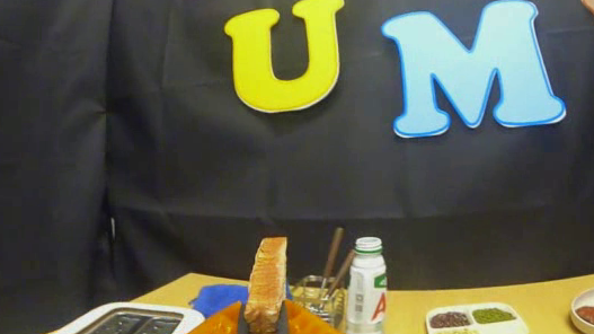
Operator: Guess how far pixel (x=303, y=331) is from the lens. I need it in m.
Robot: Depth: 0.117m.
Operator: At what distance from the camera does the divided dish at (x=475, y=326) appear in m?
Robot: Approximately 0.490m.
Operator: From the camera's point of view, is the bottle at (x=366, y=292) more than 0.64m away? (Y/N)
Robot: N.
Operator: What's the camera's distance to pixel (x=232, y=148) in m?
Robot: I'd say 0.876m.
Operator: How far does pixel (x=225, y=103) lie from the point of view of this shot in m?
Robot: The camera is 0.882m from pixel (x=225, y=103).
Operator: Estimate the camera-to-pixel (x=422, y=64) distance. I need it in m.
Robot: It's 0.690m away.
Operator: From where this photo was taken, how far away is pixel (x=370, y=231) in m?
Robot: Maybe 0.744m.
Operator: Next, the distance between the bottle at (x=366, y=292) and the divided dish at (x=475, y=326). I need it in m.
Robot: It comes to 0.209m.
